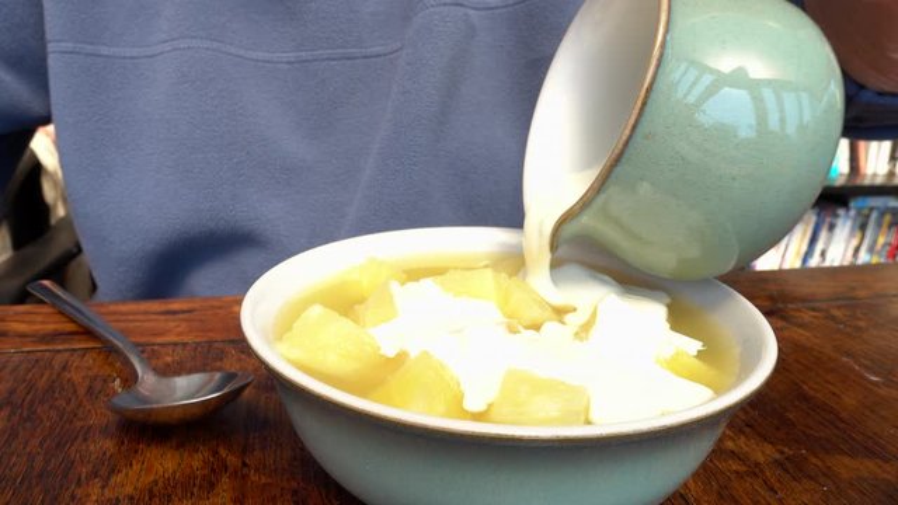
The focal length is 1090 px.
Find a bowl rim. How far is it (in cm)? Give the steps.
Pixel: (488, 428)
Opposite edges: (240, 319), (758, 390)
Span in the image = √((758 − 240)² + (390 − 319)²) = 523 px
True span ≈ 15.0 cm
Distance = focal length × true span / span in the image = 1090 × 15.0 / 523 = 31.3 cm
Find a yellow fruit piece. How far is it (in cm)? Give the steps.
Pixel: (336, 351)
Opposite edges: (289, 330), (387, 375)
Span in the image = √((387 − 289)² + (375 − 330)²) = 108 px
True span ≈ 3.6 cm
Distance = focal length × true span / span in the image = 1090 × 3.6 / 108 = 36.3 cm
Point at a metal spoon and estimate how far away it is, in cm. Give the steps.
Pixel: (149, 385)
Opposite edges: (28, 289), (213, 410)
Span in the image = √((213 − 28)² + (410 − 289)²) = 221 px
True span ≈ 8.0 cm
Distance = focal length × true span / span in the image = 1090 × 8.0 / 221 = 39.5 cm
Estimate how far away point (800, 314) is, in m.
0.494
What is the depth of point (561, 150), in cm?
48.5
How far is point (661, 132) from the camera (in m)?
0.365
